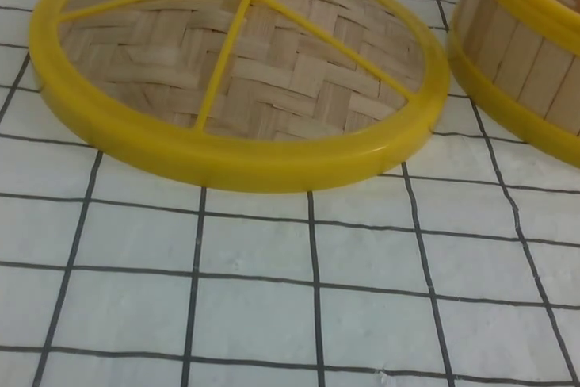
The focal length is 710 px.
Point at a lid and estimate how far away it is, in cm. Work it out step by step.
Pixel: (238, 72)
Edge pixels: (40, 88), (448, 88)
Apparent span = 448 - 40 = 408 px
Physical span ≈ 20.3 cm
Distance = focal length · physical span / apparent span = 710 · 20.3 / 408 = 35.3 cm
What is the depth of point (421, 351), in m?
0.268
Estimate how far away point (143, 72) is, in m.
0.332
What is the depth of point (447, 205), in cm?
33.1
